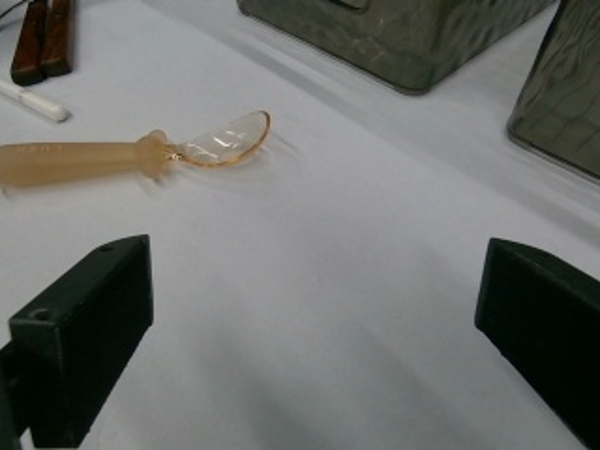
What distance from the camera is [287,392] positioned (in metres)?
0.123

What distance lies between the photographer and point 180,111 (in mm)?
208

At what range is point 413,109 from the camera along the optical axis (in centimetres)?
20.0

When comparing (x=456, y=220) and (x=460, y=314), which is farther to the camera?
(x=456, y=220)

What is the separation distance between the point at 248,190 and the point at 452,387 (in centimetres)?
10.5

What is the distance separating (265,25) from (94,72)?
10.9cm

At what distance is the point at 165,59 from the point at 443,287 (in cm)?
20.3

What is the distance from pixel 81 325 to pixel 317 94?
0.577 feet

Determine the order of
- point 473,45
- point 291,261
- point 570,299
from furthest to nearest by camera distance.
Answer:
1. point 473,45
2. point 291,261
3. point 570,299

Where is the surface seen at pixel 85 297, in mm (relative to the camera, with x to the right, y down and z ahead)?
(-35, 12, 64)

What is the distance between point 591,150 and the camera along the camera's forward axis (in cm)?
16.4

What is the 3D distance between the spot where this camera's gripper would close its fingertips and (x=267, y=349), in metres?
0.039

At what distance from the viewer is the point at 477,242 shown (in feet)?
0.502

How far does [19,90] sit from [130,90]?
0.210 ft

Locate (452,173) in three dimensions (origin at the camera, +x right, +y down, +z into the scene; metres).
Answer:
(0.063, -0.021, 0.174)

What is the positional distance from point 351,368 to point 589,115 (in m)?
0.129

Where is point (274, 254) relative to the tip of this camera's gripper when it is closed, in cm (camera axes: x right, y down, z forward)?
(-1.1, 0.2, 4.1)

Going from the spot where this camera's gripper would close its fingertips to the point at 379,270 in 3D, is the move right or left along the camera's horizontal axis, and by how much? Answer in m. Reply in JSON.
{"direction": "right", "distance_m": 0.027}

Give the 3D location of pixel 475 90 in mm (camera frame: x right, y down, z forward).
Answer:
(87, -67, 207)

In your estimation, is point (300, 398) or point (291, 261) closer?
point (300, 398)

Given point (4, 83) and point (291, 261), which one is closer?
point (291, 261)

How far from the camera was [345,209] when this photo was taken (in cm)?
16.5

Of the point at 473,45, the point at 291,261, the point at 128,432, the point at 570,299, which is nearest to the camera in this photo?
the point at 570,299

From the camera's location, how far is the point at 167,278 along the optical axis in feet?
0.488

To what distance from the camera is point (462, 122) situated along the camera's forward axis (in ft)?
0.633

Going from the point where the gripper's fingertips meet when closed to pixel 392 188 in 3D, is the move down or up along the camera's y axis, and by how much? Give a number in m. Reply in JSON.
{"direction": "up", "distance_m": 0.024}

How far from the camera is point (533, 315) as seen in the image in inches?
3.22
